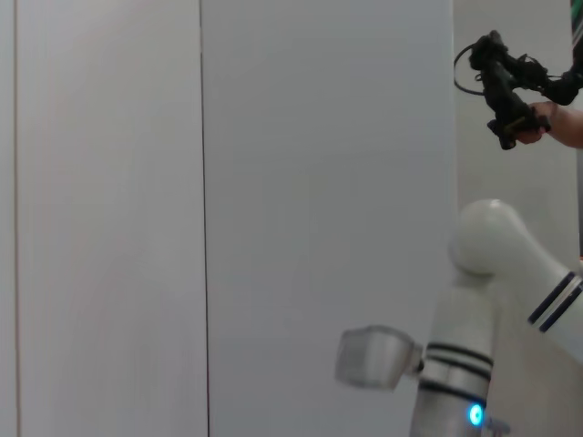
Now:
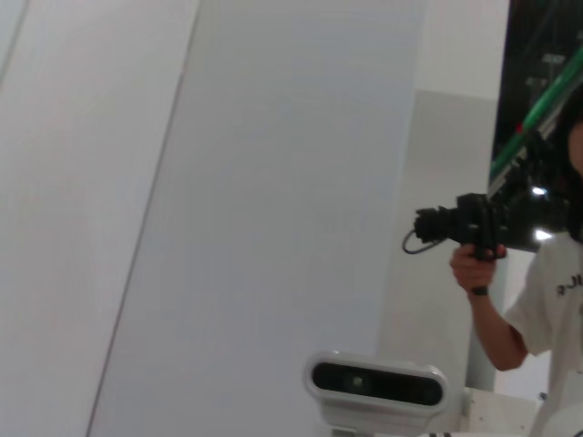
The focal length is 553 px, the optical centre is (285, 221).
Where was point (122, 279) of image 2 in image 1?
[200, 274]
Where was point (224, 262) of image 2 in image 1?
[290, 236]
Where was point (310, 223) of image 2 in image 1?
[365, 177]
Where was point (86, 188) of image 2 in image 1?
[136, 214]
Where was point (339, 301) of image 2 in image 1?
[412, 250]
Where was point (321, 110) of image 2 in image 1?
[350, 51]
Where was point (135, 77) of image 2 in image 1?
[151, 85]
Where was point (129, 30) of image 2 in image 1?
[129, 42]
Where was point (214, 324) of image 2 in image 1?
[295, 297]
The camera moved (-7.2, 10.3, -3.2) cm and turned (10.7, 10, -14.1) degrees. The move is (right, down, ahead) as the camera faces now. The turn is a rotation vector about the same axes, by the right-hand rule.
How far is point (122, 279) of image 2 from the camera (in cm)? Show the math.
Match in image 1: (200, 274)
Lens distortion: small
Without the rotation = (200, 274) rotated by (-10.7, -10, 14.1) degrees = (69, 349)
Shift in y = 349 - 279 = 70 px
Pixels from centre = 349 - 221 = 128 px
Depth = (focal length * move down - pixels from centre * move ahead) / shift = (553 * 10.3 - 128 * (-3.2)) / 70 = (5695.9 - (-409.6)) / 70 = 6105.5 / 70 = 87.2 cm
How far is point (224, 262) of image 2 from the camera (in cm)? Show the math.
Match in image 1: (290, 236)
Lens distortion: small
Without the rotation = (290, 236) rotated by (-10.7, -10, 14.1) degrees = (175, 330)
Shift in y = 330 - 262 = 68 px
Pixels from centre = 330 - 221 = 109 px
Depth = (focal length * move down - pixels from centre * move ahead) / shift = (553 * 10.3 - 109 * (-3.2)) / 68 = (5695.9 - (-348.8)) / 68 = 6044.7 / 68 = 88.9 cm
